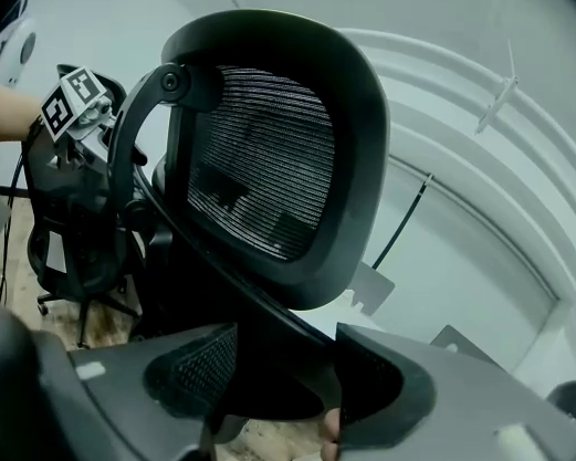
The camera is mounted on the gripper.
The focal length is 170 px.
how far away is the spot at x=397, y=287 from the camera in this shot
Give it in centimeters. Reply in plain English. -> Relative to the camera, the spot at x=397, y=287 sits at a depth of 96.5 cm.
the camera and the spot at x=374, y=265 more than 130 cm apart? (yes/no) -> no
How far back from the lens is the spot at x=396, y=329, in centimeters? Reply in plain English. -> Relative to the camera, the spot at x=396, y=329 sits at a depth of 91.0 cm.
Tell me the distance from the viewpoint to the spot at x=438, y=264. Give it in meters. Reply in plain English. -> Along the camera's viewing axis, the spot at x=438, y=264 is 0.873 m out.
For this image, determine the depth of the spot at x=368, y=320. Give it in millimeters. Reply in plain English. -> The range from the camera to the spot at x=368, y=320 is 798 mm.
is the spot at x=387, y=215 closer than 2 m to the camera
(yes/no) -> yes
